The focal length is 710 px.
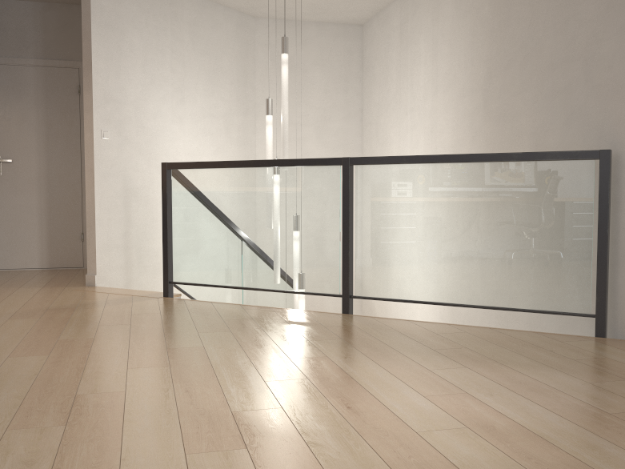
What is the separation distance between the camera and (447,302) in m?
4.20

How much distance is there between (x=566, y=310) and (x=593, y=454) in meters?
1.92

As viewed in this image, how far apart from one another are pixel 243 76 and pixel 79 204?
2.18m

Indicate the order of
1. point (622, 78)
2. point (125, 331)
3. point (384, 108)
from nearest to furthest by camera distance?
point (622, 78)
point (125, 331)
point (384, 108)

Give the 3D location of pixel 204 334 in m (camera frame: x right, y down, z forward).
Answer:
(-0.59, 0.55, 3.88)

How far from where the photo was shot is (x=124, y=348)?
11.6 ft

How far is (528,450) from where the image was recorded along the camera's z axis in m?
2.06

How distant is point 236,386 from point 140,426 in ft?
1.79

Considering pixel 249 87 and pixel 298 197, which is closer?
pixel 298 197

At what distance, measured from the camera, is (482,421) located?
2.34m

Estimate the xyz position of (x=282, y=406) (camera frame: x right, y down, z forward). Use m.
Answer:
(-0.11, 0.62, 2.54)

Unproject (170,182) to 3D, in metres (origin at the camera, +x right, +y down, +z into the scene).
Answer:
(-1.05, -0.39, 5.32)

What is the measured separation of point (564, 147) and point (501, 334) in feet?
4.03

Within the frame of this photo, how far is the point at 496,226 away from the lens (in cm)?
403

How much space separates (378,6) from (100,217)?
138 inches

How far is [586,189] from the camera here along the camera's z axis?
376 cm

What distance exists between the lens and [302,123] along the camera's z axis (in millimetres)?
7974

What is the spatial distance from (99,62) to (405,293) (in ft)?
11.0

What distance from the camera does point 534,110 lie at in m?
4.54

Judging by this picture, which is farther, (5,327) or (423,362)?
(5,327)

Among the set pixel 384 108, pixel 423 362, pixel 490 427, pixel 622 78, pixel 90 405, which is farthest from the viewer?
pixel 384 108

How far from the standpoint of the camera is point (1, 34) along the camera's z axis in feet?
23.7
